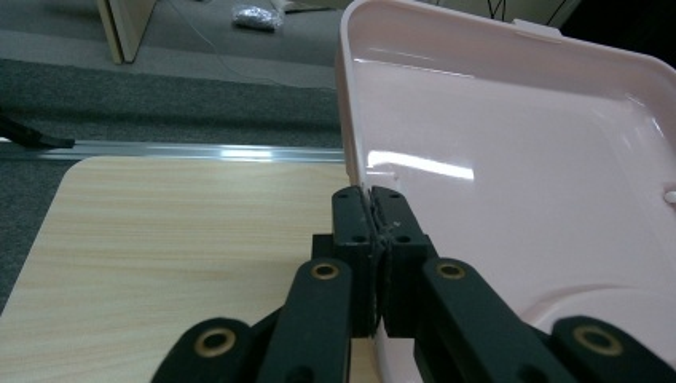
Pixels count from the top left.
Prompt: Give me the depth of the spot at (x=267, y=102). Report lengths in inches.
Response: 52.6 inches

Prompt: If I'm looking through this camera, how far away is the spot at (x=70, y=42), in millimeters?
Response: 1335 millimeters

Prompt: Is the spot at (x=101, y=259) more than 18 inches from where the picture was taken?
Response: no

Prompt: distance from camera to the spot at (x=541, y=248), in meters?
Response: 0.185 meters

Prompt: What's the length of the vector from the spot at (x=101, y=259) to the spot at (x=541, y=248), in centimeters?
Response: 27.1 centimeters

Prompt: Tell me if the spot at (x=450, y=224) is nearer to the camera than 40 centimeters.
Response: yes

